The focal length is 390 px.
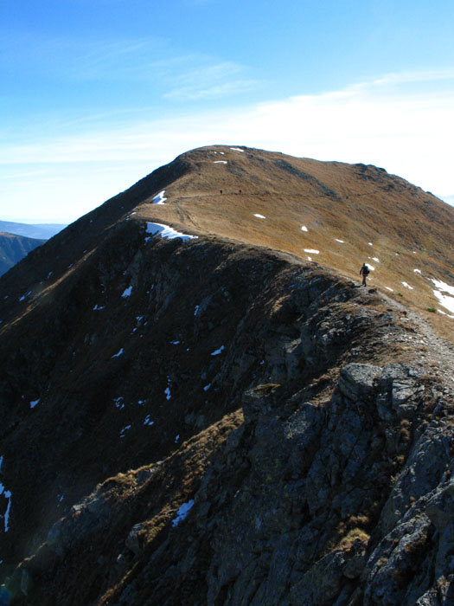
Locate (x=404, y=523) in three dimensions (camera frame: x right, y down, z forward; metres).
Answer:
(3.91, 4.85, 8.52)

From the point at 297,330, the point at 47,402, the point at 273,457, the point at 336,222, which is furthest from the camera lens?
the point at 336,222

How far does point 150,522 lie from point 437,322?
1655 centimetres

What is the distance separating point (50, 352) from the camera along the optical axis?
163 ft

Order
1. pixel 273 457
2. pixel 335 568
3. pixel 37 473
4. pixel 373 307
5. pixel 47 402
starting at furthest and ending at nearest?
1. pixel 47 402
2. pixel 37 473
3. pixel 373 307
4. pixel 273 457
5. pixel 335 568

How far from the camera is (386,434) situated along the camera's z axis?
11.4 metres

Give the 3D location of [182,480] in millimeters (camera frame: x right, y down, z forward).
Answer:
(-2115, 8522, 18516)

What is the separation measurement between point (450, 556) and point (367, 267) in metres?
19.1

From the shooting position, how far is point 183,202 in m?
66.4

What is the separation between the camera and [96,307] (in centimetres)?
5141

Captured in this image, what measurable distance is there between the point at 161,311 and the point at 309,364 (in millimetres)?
24069

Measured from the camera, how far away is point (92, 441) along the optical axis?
111ft

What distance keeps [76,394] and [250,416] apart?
2709 centimetres

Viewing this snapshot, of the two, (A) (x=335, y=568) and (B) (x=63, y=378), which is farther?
(B) (x=63, y=378)

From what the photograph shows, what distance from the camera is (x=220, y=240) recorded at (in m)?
41.2

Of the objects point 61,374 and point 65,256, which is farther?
point 65,256

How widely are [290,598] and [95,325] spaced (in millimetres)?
42586

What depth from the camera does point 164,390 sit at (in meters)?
32.2

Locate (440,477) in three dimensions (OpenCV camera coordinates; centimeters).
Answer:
(493, 402, 891)

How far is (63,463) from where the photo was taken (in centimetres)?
3400

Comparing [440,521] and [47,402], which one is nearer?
[440,521]

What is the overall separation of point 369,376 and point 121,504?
53.0ft

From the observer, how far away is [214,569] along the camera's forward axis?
13484mm
